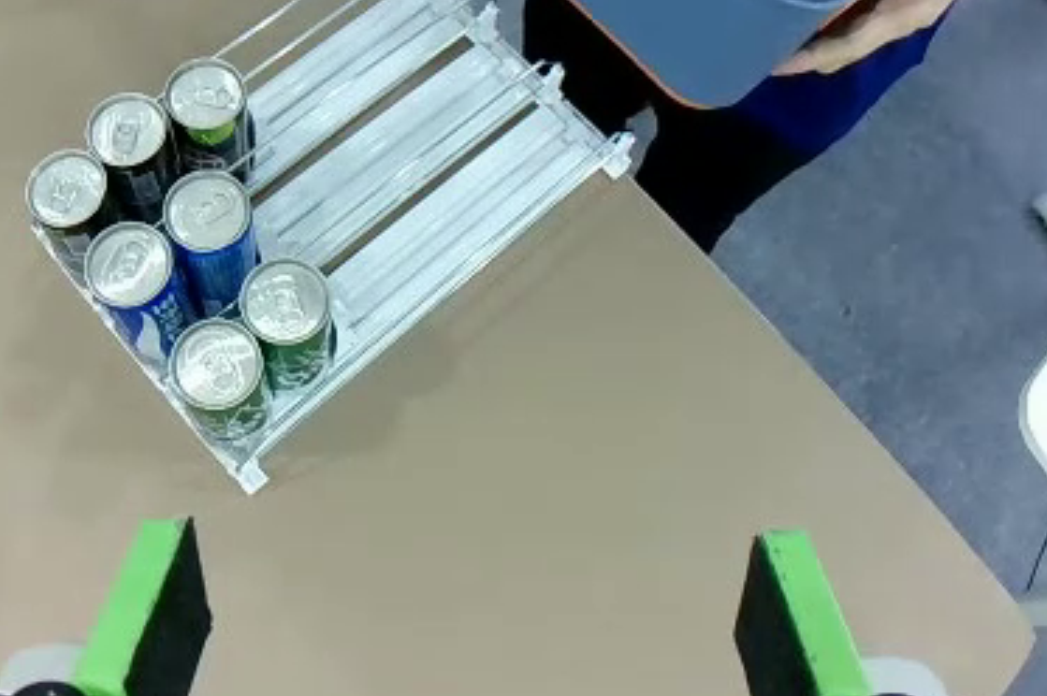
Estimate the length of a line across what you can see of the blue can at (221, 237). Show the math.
Real size ~ 4.4 cm
Opposite edges: (178, 253), (250, 228)
Apparent size = sqrt((250 - 178)**2 + (253 - 228)**2) = 76 px
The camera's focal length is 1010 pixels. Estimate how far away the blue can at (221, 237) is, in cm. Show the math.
Depth = focal length * real size / apparent size = 1010 * 4.4 / 76 = 58.5 cm
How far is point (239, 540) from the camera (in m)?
0.646
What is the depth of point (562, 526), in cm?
67.4
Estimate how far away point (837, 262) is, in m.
1.809
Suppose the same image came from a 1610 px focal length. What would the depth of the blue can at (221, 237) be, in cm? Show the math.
Depth = focal length * real size / apparent size = 1610 * 4.4 / 76 = 93.2 cm
